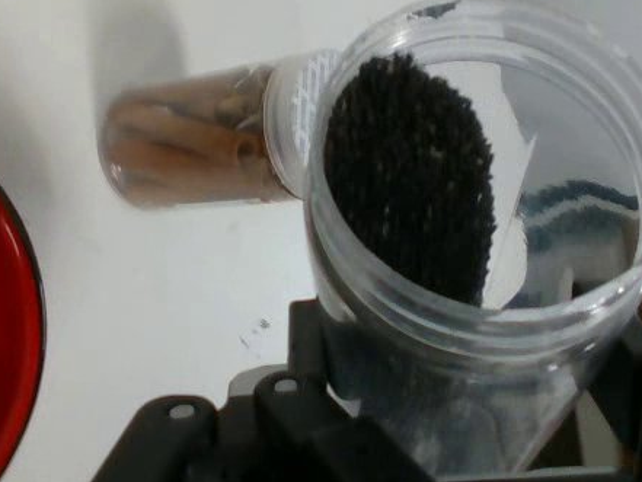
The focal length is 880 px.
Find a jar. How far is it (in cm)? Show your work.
Position in the image: (217, 137)
Opposite edges: (212, 73), (239, 200)
Size in the image = sqrt((239 - 212)^2 + (200 - 73)^2) = 130 px
Actual size ≈ 5.8 cm
Distance from the camera = focal length * actual size / size in the image = 880 * 5.8 / 130 = 39.3 cm
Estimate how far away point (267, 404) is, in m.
0.139
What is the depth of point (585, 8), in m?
0.828
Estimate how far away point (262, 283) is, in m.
0.511
